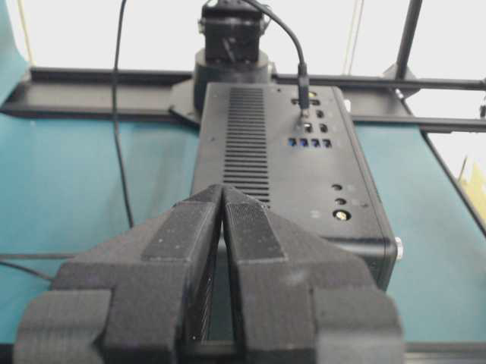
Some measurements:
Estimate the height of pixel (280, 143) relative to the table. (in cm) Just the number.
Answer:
18.1
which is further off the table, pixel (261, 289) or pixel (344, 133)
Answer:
pixel (261, 289)
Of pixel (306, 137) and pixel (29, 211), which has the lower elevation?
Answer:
pixel (29, 211)
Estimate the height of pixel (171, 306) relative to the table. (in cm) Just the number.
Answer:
31.4
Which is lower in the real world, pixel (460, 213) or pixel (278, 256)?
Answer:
pixel (460, 213)
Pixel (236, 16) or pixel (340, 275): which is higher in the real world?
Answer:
pixel (340, 275)
